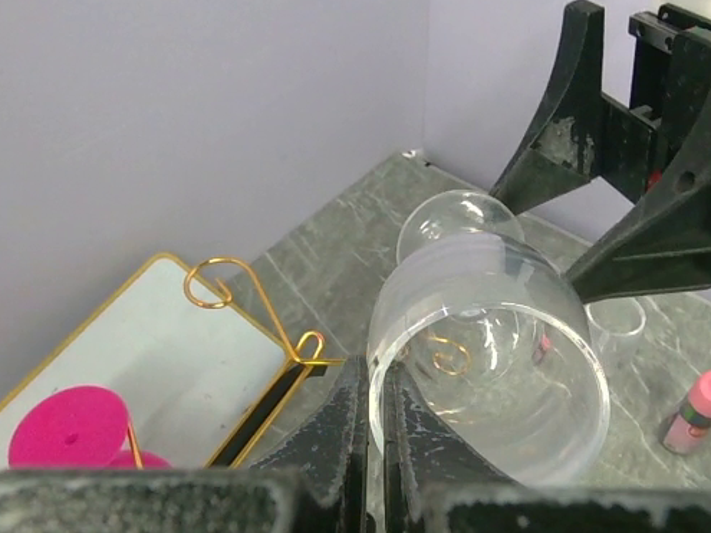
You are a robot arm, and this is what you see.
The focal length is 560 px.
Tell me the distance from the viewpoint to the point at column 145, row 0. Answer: 55.8 cm
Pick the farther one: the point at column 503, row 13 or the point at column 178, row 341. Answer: The point at column 503, row 13
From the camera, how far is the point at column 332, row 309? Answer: 80.2 cm
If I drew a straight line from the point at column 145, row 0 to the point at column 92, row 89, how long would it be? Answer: 9.9 cm
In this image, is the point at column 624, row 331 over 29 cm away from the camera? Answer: Yes
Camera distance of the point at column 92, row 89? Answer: 56.3 cm
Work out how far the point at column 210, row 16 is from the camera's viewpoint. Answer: 61.8 cm
